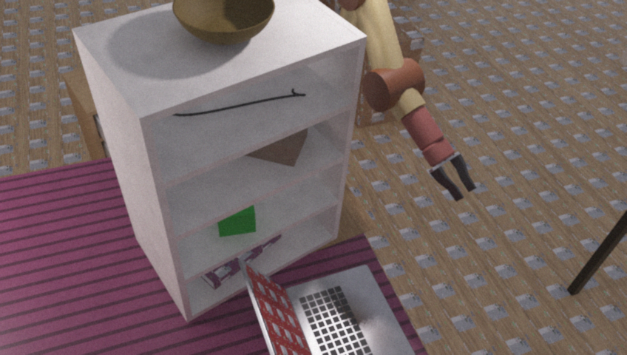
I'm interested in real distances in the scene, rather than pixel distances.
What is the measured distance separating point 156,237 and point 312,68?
500 millimetres

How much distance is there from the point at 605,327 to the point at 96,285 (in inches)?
85.29

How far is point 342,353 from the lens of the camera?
1209mm

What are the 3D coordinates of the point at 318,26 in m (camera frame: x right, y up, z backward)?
(0.009, 0.289, -1.009)

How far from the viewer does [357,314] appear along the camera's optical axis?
4.202 feet

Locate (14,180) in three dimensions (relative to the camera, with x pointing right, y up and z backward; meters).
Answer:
(-0.872, -0.008, -1.532)

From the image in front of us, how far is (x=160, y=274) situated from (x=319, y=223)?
0.441 metres

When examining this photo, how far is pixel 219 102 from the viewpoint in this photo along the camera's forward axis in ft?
3.533

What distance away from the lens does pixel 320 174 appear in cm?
134.7

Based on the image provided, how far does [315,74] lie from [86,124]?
1405mm

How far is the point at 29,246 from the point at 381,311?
3.041 ft

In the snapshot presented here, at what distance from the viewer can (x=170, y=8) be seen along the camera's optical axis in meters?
1.025

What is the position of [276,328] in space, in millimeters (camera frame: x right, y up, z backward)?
(-78, -316, -1099)

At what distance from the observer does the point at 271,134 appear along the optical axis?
1.019 meters

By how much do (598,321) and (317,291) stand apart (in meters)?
1.698

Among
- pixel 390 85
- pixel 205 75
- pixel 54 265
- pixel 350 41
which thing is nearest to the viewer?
pixel 205 75

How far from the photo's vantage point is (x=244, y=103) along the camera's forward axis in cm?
107.0

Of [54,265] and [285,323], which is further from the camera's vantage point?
[54,265]

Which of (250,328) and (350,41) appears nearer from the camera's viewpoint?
(350,41)

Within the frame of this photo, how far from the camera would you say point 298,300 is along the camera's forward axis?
129.8 centimetres

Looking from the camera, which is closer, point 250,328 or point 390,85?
point 390,85

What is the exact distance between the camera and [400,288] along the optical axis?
2437 mm

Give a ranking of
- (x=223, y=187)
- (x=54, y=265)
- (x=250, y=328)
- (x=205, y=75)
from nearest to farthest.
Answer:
1. (x=205, y=75)
2. (x=223, y=187)
3. (x=250, y=328)
4. (x=54, y=265)
